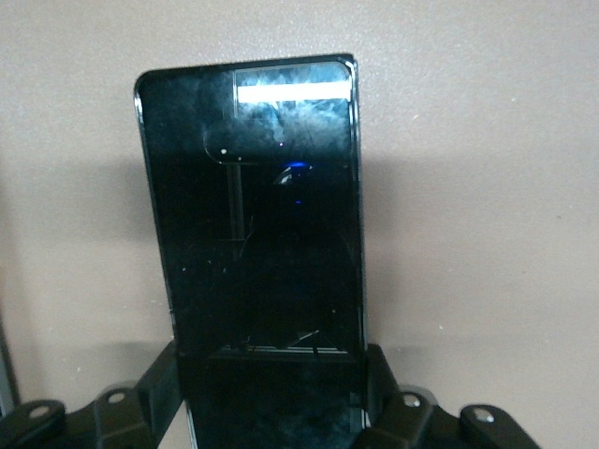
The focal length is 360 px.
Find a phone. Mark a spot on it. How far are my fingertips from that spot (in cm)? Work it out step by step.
Where the fingertips would meet: pixel (278, 357), depth ≈ 16.4 cm
Phone: pixel (253, 142), depth ≈ 11.7 cm
Forward = object depth − fingertip depth = 11.7 − 16.4 = -4.7 cm
Right of the fingertips ≈ -0.5 cm
Down from the fingertips ≈ -8.7 cm
Straight-line distance = √(forward² + right² + down²) = √((-4.7)² + (-0.5)² + (-8.7)²) = 9.9 cm
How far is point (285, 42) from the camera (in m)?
0.12
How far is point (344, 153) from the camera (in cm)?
11.7
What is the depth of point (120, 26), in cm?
12.1
